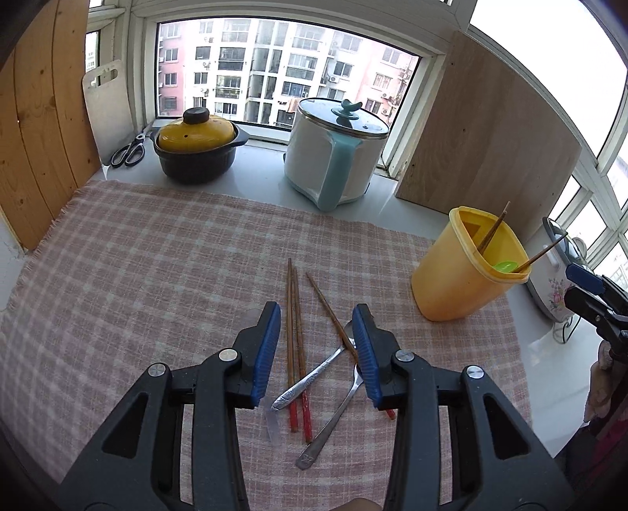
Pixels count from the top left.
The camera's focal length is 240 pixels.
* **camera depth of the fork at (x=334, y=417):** 21.1 centimetres
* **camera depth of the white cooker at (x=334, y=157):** 31.8 centimetres
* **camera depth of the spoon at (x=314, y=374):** 23.3 centimetres
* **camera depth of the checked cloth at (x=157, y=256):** 28.2 centimetres
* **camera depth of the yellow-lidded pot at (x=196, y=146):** 33.2 centimetres
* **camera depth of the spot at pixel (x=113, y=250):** 26.3 centimetres
